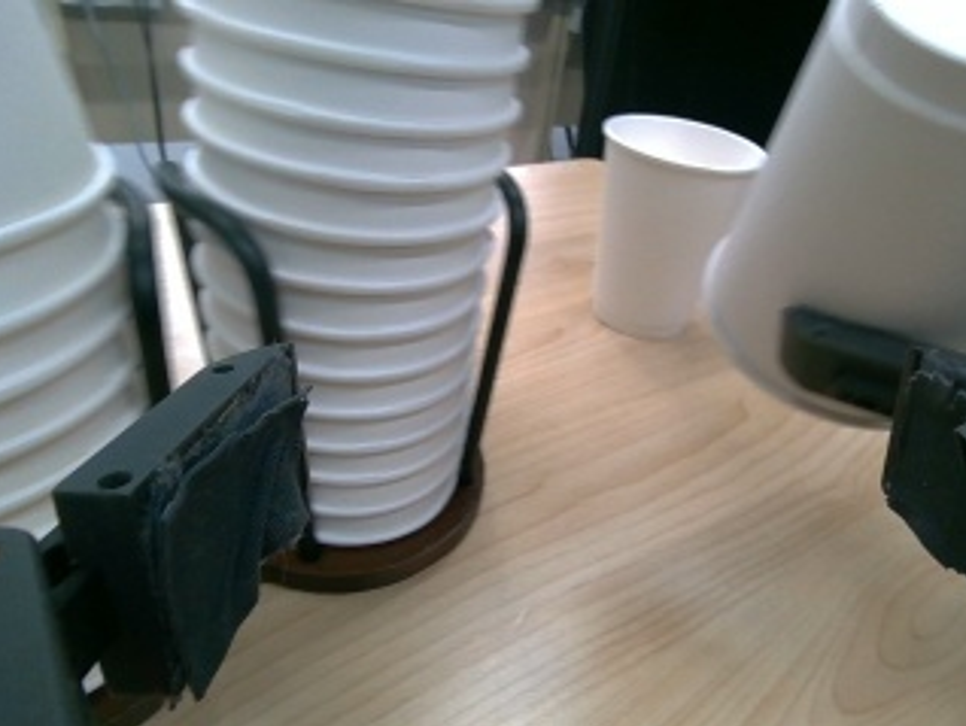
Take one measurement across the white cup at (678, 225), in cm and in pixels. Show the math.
Actual size ≈ 12.7 cm
Opposite edges: (670, 335), (686, 123)
Size in pixels = √((686 − 670)² + (335 − 123)²) = 213 px
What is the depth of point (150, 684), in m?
0.07
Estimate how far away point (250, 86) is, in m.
0.15
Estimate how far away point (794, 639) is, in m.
0.23
